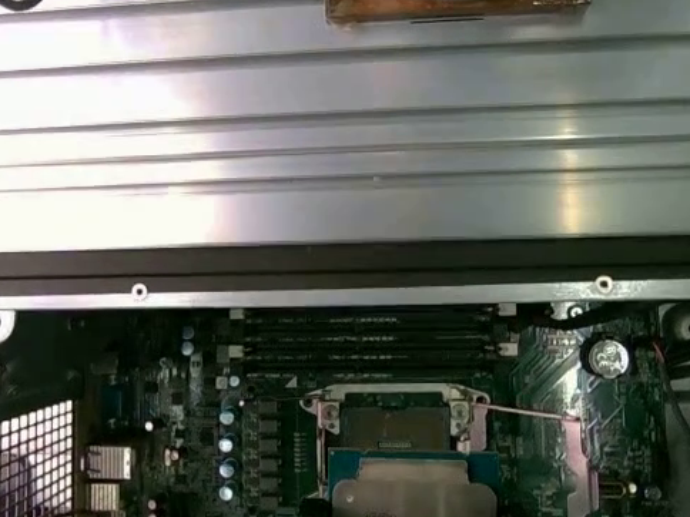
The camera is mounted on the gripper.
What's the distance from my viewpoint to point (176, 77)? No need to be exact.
It's about 34 centimeters away.
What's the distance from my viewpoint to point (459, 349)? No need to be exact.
It's about 31 centimeters away.
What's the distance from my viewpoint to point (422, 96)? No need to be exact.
It's about 33 centimeters away.
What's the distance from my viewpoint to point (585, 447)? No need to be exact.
It's about 30 centimeters away.
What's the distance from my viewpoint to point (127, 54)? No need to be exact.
It's about 34 centimeters away.
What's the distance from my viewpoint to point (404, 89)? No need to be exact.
It's about 33 centimeters away.
